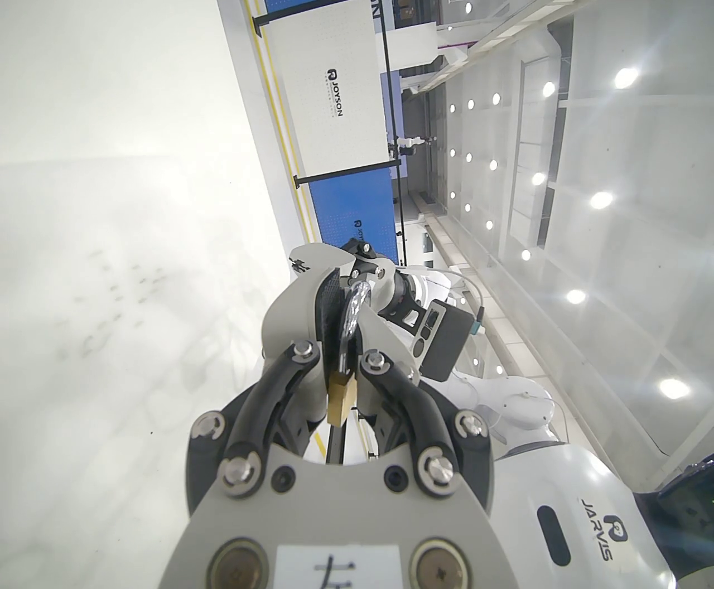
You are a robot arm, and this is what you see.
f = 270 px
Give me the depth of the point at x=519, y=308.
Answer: 7.4 m
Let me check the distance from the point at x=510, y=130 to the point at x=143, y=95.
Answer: 9.6 m
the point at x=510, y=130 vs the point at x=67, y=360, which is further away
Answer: The point at x=510, y=130
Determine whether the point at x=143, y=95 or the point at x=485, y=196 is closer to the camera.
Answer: The point at x=143, y=95
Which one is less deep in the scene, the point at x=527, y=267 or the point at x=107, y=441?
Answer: The point at x=107, y=441
